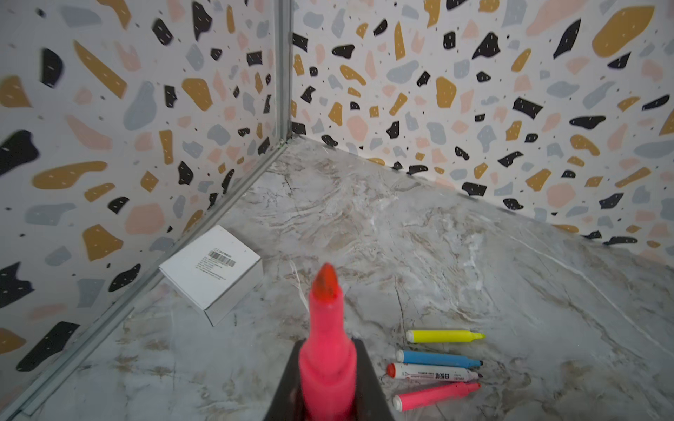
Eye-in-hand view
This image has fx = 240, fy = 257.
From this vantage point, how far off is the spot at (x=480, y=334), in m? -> 0.352 metres.
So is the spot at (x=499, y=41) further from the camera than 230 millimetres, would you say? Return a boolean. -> True
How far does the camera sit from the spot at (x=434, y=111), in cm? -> 53.0 centimetres.
